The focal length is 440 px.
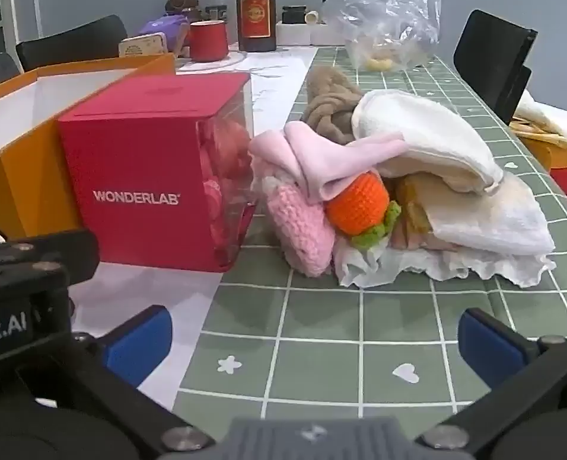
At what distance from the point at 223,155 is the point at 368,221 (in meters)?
0.108

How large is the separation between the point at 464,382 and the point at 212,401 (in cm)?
14.3

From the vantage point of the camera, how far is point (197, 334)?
275 mm

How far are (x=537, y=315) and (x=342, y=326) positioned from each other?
13.8 cm

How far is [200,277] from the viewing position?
0.324 meters

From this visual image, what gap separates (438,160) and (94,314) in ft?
0.880

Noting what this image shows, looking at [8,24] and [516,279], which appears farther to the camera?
[8,24]

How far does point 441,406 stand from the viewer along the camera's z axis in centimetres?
22.0

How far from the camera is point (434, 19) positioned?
36.82 inches

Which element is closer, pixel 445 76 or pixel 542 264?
pixel 542 264

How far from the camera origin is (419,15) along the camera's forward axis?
0.913 meters

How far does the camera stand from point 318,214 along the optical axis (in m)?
0.284

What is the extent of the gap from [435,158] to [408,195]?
3.5 centimetres

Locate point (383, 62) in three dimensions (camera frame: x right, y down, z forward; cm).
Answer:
(19.9, -33.9, 83.9)

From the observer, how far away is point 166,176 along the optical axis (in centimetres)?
28.7

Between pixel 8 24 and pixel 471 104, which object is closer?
pixel 471 104

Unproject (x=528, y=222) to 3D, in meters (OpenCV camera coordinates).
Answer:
(0.178, -0.003, 0.289)

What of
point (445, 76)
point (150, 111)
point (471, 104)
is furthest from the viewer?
point (445, 76)

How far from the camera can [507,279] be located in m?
0.304

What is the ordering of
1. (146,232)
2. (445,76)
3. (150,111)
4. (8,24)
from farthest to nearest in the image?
(8,24), (445,76), (146,232), (150,111)

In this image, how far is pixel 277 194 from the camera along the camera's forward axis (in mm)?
279

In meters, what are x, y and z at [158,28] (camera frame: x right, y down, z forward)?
(-0.311, -0.482, 0.972)

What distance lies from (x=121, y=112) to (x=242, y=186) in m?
0.117
